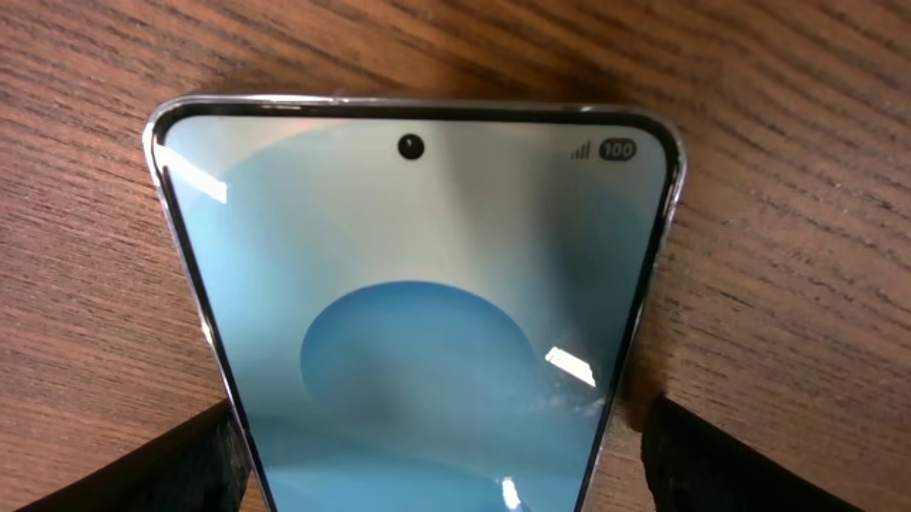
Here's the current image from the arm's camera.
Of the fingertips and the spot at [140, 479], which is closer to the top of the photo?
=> The fingertips
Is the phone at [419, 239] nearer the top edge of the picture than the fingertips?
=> Yes
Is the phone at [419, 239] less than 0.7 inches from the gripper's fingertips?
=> No
